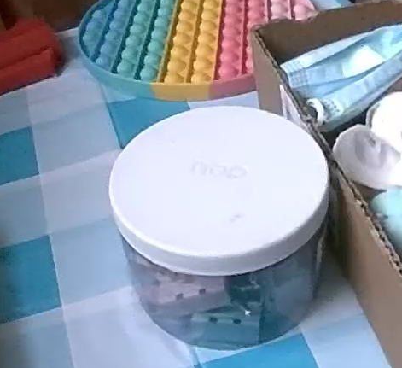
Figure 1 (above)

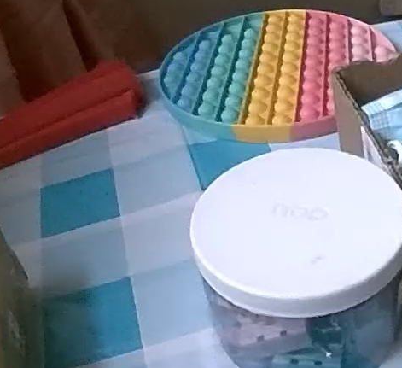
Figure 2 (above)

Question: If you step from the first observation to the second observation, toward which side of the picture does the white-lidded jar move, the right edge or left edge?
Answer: right edge

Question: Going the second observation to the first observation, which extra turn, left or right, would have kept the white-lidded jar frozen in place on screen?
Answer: left

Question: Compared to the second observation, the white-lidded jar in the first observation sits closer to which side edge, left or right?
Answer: left

